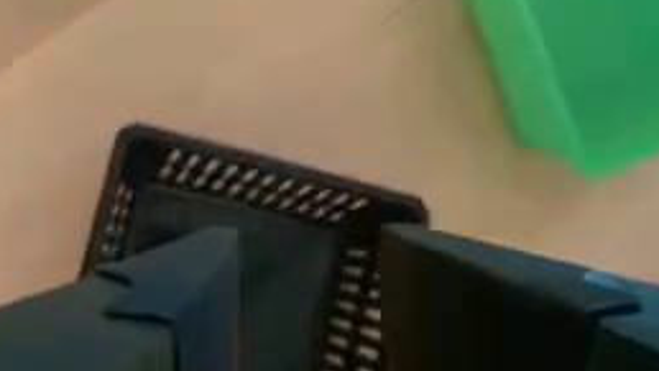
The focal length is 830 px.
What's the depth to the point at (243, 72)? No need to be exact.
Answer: roughly 33 centimetres
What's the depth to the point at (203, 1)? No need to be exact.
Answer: roughly 33 centimetres
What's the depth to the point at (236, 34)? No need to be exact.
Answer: roughly 33 centimetres
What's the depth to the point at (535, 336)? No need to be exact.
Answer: roughly 7 centimetres
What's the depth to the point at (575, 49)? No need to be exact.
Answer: roughly 38 centimetres
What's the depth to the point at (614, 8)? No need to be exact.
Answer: roughly 38 centimetres
